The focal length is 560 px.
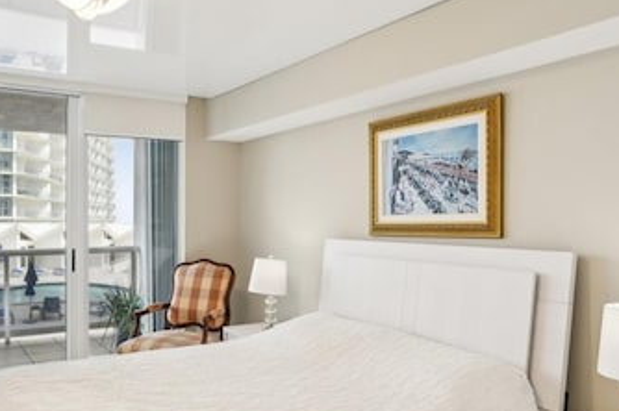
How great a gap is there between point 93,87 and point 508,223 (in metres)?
3.26

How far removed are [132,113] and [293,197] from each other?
1.55 metres

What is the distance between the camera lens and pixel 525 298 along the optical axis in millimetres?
2808

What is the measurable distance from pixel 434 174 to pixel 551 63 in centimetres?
85

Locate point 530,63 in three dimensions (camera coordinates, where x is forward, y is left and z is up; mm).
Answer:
(2955, -1051, 683)

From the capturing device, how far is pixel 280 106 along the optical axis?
4.20 meters

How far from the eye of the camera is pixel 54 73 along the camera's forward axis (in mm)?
4044

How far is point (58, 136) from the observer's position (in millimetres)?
4446

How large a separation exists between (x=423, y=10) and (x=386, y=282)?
61.0 inches

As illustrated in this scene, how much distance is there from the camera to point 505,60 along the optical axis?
289 cm

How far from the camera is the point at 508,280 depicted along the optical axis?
9.50 ft

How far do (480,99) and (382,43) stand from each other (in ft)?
2.05

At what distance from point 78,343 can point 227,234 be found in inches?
65.3

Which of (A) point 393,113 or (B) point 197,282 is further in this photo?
(B) point 197,282

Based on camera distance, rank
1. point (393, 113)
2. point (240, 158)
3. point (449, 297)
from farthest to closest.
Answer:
point (240, 158) > point (393, 113) > point (449, 297)

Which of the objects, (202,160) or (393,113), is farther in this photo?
(202,160)

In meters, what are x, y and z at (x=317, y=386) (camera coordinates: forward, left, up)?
(2.72, -0.03, -0.87)

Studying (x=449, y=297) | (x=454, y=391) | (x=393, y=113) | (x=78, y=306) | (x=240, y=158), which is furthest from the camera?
(x=240, y=158)

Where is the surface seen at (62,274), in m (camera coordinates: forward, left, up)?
(4.46, 2.07, -0.58)

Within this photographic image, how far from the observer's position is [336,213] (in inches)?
166

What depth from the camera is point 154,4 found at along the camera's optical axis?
114 inches

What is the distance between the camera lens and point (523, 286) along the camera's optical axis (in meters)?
2.83

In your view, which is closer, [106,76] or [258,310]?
[106,76]
